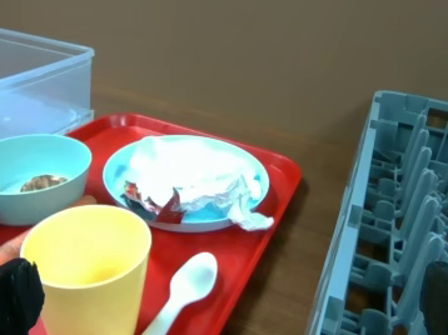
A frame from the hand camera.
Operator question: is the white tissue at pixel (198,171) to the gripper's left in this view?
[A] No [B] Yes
B
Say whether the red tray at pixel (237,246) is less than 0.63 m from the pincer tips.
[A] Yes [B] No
A
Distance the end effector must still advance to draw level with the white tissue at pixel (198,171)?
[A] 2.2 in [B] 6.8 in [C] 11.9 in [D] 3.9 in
C
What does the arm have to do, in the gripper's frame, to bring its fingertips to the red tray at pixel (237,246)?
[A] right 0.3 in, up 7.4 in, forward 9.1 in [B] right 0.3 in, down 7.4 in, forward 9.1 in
B
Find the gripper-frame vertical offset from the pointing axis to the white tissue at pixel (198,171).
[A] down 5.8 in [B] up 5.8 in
A
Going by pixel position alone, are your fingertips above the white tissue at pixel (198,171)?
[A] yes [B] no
B
